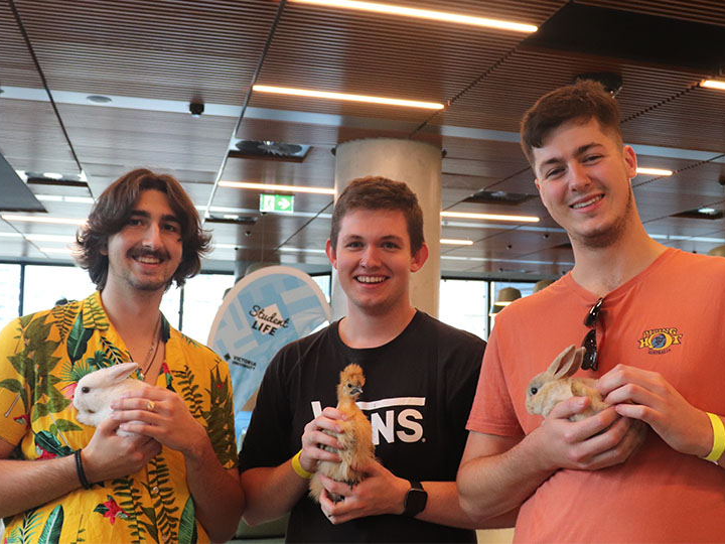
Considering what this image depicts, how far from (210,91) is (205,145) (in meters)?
1.75

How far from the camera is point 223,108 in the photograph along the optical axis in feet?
21.1

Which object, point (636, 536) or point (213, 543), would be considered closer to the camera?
point (636, 536)

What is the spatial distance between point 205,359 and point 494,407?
841mm

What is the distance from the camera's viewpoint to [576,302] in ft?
4.84

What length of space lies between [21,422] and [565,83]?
4.88 m

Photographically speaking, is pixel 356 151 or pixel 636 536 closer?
pixel 636 536

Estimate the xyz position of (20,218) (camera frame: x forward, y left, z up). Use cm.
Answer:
(1220, 566, 89)

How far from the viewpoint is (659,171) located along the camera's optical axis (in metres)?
7.95

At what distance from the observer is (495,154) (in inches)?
295

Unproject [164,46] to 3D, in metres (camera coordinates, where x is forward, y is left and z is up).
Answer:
(5.09, 1.38, 1.58)

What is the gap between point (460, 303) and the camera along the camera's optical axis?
19383mm

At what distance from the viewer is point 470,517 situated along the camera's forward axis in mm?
1642

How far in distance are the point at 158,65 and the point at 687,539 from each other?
515 cm

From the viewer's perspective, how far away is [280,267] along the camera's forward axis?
4.25 metres

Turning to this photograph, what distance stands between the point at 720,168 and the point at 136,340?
760 cm

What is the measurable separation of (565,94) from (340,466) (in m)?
0.94

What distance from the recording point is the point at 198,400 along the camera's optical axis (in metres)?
1.88

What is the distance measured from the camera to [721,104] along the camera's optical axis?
19.0 ft

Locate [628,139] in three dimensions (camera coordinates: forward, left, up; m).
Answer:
(6.81, -2.61, 1.30)

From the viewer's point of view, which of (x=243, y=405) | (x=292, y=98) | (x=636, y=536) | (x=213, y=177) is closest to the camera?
(x=636, y=536)

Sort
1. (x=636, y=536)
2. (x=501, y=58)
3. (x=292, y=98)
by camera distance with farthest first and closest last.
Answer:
(x=292, y=98)
(x=501, y=58)
(x=636, y=536)

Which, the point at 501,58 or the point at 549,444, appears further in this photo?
the point at 501,58
